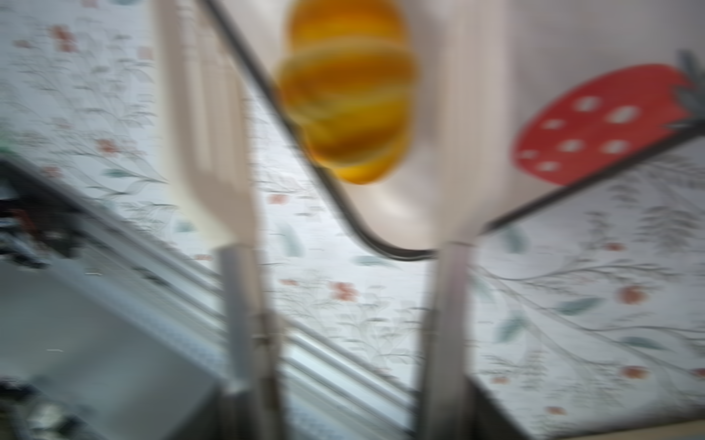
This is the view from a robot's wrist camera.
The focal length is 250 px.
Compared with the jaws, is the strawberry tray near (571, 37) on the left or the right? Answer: right
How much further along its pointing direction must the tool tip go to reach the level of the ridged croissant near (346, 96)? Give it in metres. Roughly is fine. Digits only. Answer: 0.05
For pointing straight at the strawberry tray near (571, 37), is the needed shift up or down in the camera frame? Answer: up
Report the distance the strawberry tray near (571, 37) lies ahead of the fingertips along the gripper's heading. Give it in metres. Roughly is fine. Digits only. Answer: 0.07
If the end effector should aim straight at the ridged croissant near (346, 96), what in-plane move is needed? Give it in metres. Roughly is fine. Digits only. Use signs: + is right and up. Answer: 0.00, 0.08
